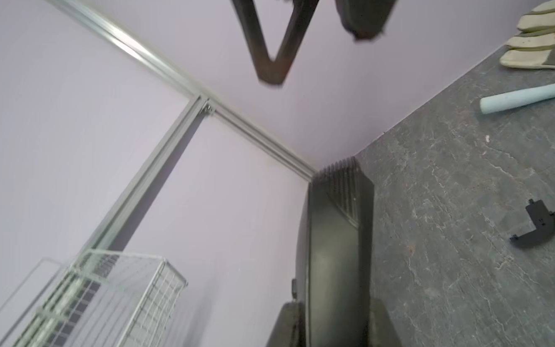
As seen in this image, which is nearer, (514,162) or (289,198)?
(514,162)

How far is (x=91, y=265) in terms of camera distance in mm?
481

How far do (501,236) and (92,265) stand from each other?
1.890ft

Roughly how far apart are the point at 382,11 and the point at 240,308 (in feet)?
2.021

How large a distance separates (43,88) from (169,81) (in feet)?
0.788

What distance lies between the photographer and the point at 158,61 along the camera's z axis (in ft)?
2.416

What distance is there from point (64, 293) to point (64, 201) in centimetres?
14.2

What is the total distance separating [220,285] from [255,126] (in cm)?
40.1

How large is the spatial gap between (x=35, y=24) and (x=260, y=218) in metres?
0.587

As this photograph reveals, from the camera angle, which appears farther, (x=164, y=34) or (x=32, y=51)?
(x=164, y=34)

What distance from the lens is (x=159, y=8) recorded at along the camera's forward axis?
2.173 feet

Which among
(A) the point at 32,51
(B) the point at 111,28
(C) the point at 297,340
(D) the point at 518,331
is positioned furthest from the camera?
(B) the point at 111,28

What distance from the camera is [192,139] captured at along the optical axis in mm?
729

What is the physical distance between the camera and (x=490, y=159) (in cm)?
37.4

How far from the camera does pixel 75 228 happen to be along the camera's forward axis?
520 millimetres

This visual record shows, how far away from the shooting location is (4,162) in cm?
51.0

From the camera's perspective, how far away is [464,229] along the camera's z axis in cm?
36.4

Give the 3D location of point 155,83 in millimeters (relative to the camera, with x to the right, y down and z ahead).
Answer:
(-288, -209, 739)

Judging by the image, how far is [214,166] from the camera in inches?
28.65

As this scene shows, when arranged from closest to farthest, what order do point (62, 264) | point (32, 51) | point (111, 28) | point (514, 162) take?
1. point (514, 162)
2. point (62, 264)
3. point (32, 51)
4. point (111, 28)

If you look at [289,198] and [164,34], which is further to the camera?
[289,198]

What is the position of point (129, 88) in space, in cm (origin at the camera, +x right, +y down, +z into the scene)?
(-32.4, -18.3, 69.4)

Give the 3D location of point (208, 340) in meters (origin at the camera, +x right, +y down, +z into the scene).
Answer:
(-0.119, 0.282, 0.556)
